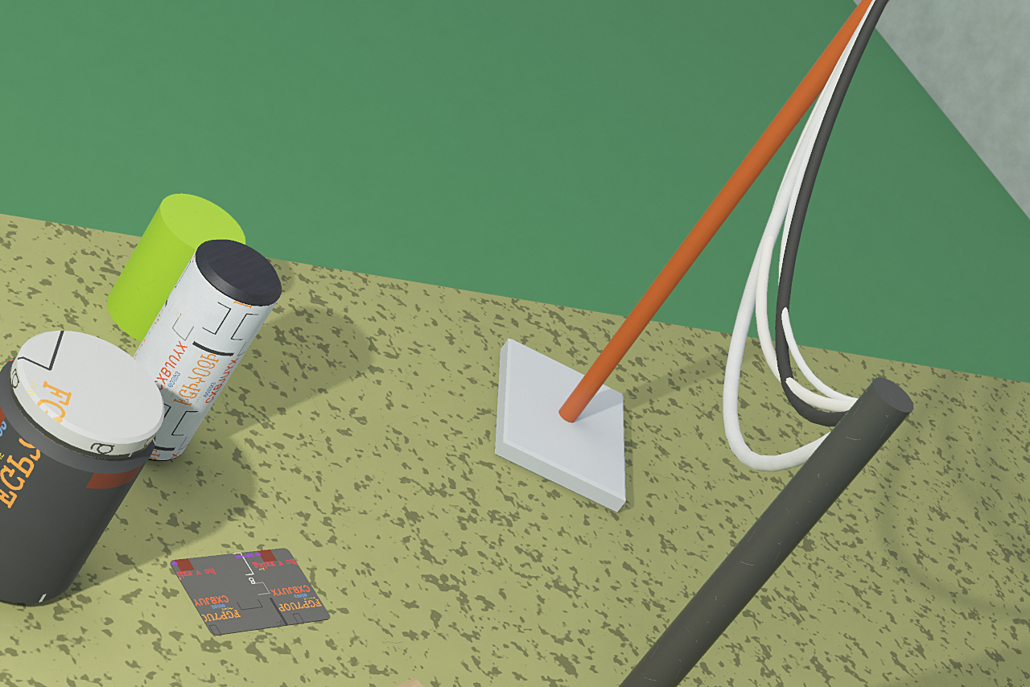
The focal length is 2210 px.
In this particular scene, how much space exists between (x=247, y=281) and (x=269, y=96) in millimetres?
1822

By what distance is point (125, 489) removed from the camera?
1112 millimetres

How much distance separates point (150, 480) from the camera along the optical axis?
4.157 ft

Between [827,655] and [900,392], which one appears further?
[827,655]

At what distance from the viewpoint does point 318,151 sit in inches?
116.83

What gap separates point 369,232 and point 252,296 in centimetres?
167.4

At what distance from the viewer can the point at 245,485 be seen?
1309mm

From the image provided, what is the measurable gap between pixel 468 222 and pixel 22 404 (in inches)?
78.08

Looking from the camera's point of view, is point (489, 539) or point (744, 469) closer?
point (489, 539)

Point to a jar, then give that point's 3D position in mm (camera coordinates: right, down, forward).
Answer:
(67, 454), at (-218, 54, 1076)

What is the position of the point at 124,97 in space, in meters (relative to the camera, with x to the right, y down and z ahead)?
(-0.497, -0.313, 2.810)

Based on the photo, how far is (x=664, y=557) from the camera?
1.487 meters

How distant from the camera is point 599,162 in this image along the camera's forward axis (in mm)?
3397

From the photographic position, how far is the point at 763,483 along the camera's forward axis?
64.17 inches

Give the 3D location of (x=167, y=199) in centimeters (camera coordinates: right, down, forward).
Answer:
(-21.1, -8.7, 134.5)

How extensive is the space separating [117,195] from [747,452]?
1.574 metres

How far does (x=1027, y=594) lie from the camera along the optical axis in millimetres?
1718

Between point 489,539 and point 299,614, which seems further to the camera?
point 489,539
